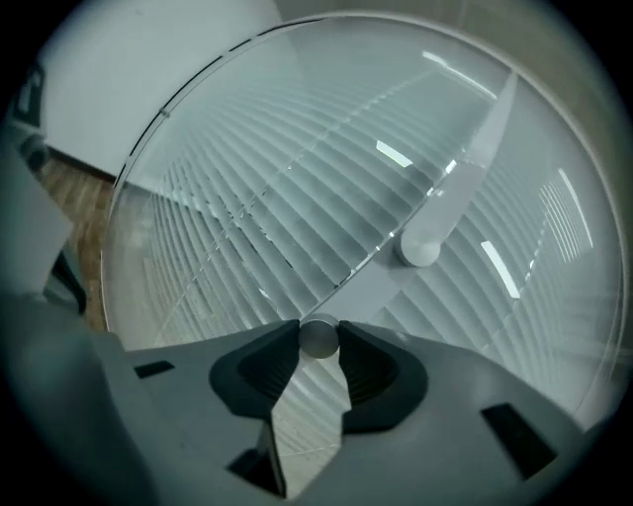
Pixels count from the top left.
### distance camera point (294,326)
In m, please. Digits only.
0.094

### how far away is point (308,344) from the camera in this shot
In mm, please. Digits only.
98

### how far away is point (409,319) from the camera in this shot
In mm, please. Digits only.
122

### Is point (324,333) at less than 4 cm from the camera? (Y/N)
N

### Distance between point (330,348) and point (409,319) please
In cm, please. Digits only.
8.3

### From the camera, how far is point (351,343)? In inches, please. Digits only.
3.3

